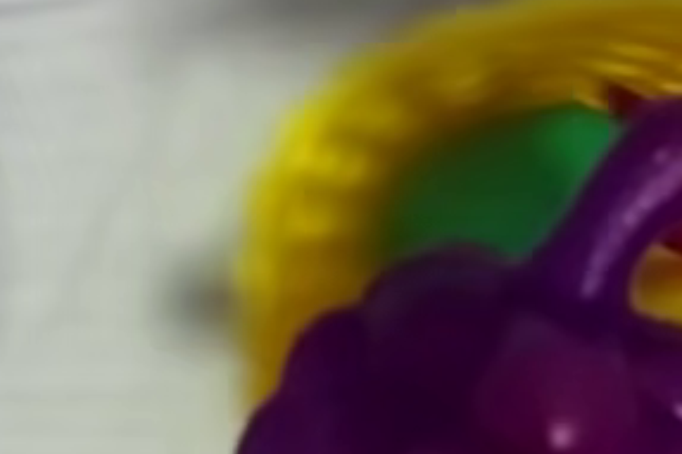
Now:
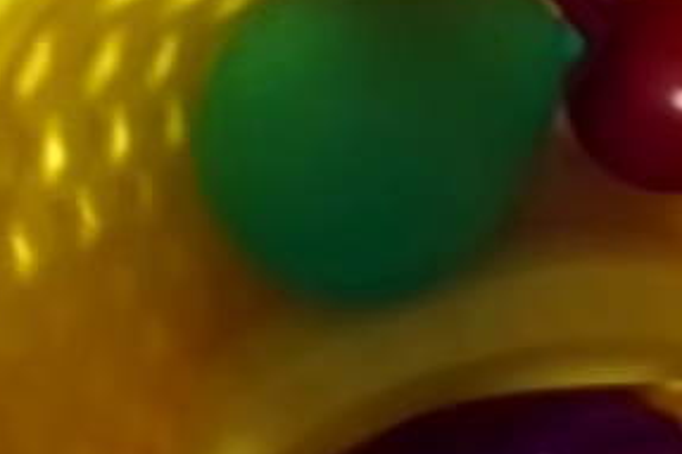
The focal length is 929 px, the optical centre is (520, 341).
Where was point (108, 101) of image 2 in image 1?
[339, 191]
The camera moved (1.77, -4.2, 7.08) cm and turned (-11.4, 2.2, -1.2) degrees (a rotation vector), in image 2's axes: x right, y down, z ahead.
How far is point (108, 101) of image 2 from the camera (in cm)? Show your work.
Same point in image 1: (339, 191)
Lens distortion: too large to triangulate
Depth by eye ~ 14.4 cm
